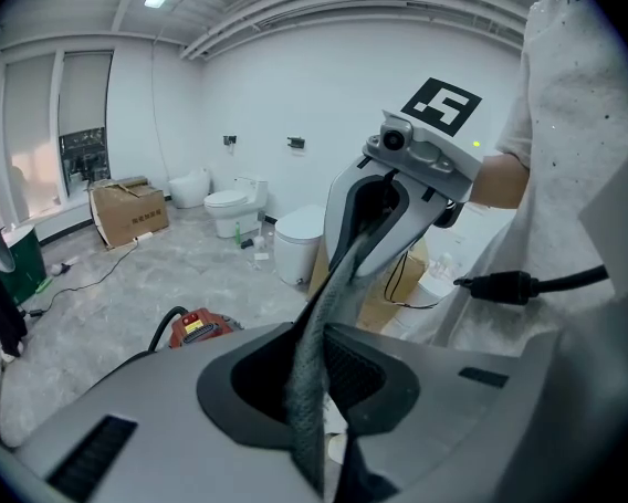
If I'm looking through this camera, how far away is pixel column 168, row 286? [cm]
approximately 98.7 cm
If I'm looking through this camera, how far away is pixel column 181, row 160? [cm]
approximately 212.0 cm
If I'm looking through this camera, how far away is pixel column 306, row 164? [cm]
approximately 164.8 cm
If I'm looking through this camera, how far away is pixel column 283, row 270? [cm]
approximately 128.0 cm
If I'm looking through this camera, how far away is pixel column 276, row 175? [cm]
approximately 185.4 cm
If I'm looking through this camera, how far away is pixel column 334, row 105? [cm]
approximately 127.2 cm
